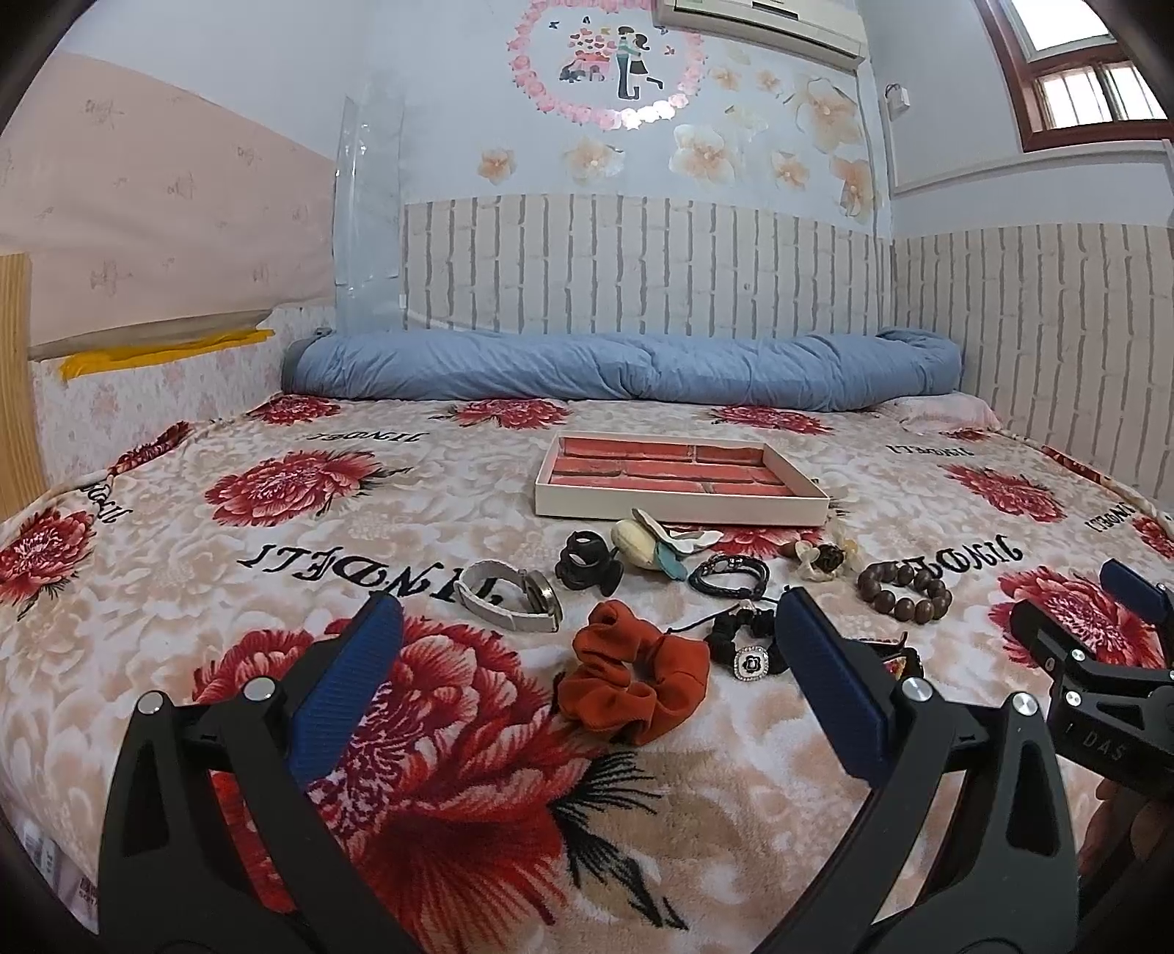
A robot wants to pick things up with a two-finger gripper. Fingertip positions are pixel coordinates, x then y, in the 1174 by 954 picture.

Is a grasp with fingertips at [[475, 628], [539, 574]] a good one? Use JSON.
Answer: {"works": true}

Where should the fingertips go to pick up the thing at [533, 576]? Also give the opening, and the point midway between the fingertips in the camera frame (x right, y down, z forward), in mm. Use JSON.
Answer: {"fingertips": [[448, 593], [566, 609]], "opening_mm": 90, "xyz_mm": [-58, 97, 314]}

